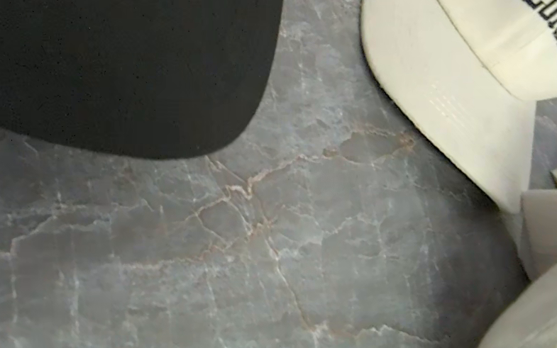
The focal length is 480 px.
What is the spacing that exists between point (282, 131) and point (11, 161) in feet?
0.43

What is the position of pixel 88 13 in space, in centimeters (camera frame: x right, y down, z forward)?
(-6.6, -5.3, 15.4)

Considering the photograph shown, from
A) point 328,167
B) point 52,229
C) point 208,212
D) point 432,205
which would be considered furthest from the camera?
point 432,205

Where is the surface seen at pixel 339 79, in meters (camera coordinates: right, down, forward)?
(0.029, -0.049, 0.278)

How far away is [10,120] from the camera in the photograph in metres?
0.13

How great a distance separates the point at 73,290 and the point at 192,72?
8.7cm

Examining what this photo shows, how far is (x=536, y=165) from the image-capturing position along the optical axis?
0.41 metres

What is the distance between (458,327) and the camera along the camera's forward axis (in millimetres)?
307

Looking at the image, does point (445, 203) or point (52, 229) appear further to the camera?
point (445, 203)

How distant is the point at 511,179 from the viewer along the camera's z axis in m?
0.34

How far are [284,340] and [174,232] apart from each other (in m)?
0.07

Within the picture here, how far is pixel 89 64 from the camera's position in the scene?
153mm

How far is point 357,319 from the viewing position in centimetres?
25.3

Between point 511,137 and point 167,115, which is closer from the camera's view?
point 167,115

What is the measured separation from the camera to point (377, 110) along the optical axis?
296 millimetres

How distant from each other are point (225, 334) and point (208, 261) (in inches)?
1.09

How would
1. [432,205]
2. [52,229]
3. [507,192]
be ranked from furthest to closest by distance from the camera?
[507,192] > [432,205] > [52,229]

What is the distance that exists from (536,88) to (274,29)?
0.21 m

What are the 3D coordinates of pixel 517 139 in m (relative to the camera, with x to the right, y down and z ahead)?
(0.142, -0.023, 0.359)

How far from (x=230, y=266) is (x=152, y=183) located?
0.156 ft

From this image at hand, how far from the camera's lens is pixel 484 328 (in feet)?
1.06

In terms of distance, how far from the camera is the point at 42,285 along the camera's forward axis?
0.15 m

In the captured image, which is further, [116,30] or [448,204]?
[448,204]
